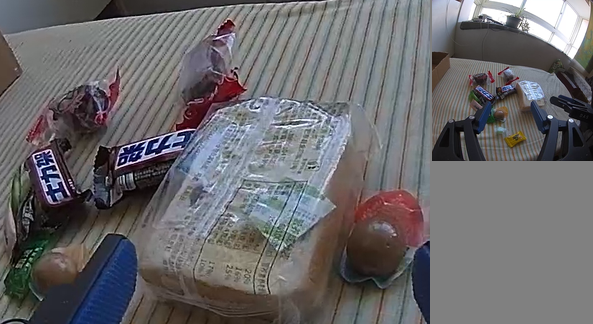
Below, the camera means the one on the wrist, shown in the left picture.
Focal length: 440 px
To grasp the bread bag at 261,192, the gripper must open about 8.7 centimeters.
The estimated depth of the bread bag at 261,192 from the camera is 18.1 centimeters.
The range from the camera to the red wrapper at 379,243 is 17.8 centimeters.
